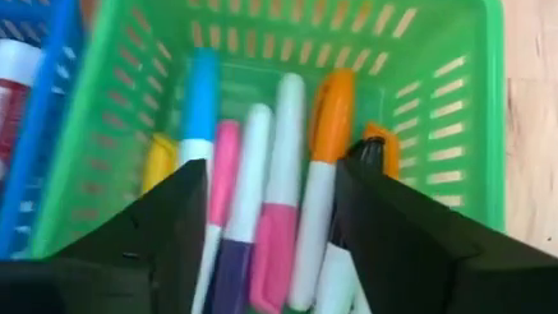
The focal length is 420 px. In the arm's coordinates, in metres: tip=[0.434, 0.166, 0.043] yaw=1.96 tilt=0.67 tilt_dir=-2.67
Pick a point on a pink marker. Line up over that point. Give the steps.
Pink marker: pixel (273, 258)
Going straight down, the gripper lands at: (274, 195)
Offset right in the image ≈ -0.001 m
Offset up in the image ≈ -0.021 m
Image right, in the arm's axes = (cos(yaw), sin(yaw)) = (cos(1.96), sin(1.96)) = (-0.379, 0.925)
Image up, in the arm's axes = (-sin(yaw), cos(yaw)) = (-0.925, -0.379)
Move = offset right · image right + offset up · image up = -0.001 · (-0.379, 0.925) + (-0.021) · (-0.925, -0.379) = (0.020, 0.007) m
New position = tip + move = (0.434, 0.166) + (0.020, 0.007) = (0.454, 0.173) m
Length of the move = √(0.020² + 0.007²) = 0.021 m
Already lined up (within 0.02 m)? 0.021 ≥ 0.02, so no
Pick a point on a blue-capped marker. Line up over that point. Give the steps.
Blue-capped marker: pixel (199, 115)
Going straight down, the gripper lands at: (274, 195)
Offset right in the image ≈ -0.027 m
Offset up in the image ≈ 0.027 m
Image right, in the arm's axes = (cos(yaw), sin(yaw)) = (cos(1.96), sin(1.96)) = (-0.379, 0.925)
Image up, in the arm's axes = (-sin(yaw), cos(yaw)) = (-0.925, -0.379)
Move = offset right · image right + offset up · image up = -0.027 · (-0.379, 0.925) + 0.027 · (-0.925, -0.379) = (-0.015, -0.035) m
New position = tip + move = (0.434, 0.166) + (-0.015, -0.035) = (0.419, 0.131) m
Length of the move = √((-0.015)² + (-0.035)²) = 0.038 m
Already lined up (within 0.02 m)? 0.038 ≥ 0.02, so no
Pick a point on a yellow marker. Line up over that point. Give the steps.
Yellow marker: pixel (162, 156)
Going straight down, the gripper lands at: (274, 195)
Offset right in the image ≈ -0.040 m
Offset up in the image ≈ 0.013 m
Image right, in the arm's axes = (cos(yaw), sin(yaw)) = (cos(1.96), sin(1.96)) = (-0.379, 0.925)
Image up, in the arm's axes = (-sin(yaw), cos(yaw)) = (-0.925, -0.379)
Move = offset right · image right + offset up · image up = -0.040 · (-0.379, 0.925) + 0.013 · (-0.925, -0.379) = (0.003, -0.042) m
New position = tip + move = (0.434, 0.166) + (0.003, -0.042) = (0.437, 0.124) m
Length of the move = √(0.003² + (-0.042)²) = 0.042 m
Already lined up (within 0.02 m)? 0.042 ≥ 0.02, so no
